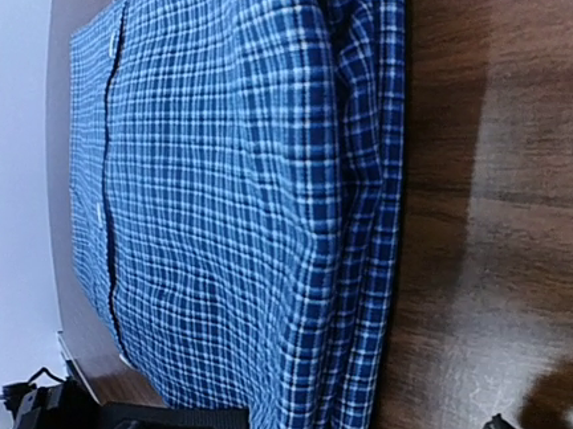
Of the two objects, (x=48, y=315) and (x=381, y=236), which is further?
(x=48, y=315)

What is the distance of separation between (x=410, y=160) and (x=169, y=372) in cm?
14.3

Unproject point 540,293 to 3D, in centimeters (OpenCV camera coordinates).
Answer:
(5.8, 1.8, 9.0)

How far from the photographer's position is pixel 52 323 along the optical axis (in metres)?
0.783

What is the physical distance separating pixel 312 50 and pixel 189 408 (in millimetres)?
163

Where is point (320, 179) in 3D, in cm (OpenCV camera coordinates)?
(0.8, -0.8, 10.1)

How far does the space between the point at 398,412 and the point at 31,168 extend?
806mm

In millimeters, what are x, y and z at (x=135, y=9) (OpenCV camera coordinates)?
(-69, -93, 183)

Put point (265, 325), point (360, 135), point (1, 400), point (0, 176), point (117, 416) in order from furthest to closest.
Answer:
point (0, 176), point (1, 400), point (117, 416), point (265, 325), point (360, 135)

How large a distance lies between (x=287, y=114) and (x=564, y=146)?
6.3 cm

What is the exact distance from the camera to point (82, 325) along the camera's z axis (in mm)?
549

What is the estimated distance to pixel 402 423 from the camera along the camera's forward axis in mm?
126

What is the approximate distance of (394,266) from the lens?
0.394 ft

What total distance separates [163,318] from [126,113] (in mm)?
91

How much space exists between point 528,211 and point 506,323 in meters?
0.028

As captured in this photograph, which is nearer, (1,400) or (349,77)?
(349,77)

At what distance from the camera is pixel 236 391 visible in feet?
0.546

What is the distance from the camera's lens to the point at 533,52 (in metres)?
0.086

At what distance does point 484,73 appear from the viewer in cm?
9.7

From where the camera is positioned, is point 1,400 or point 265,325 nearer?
point 265,325

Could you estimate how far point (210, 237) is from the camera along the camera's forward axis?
154 millimetres

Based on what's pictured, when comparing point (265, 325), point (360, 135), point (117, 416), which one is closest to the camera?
point (360, 135)

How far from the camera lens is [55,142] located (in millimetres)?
620
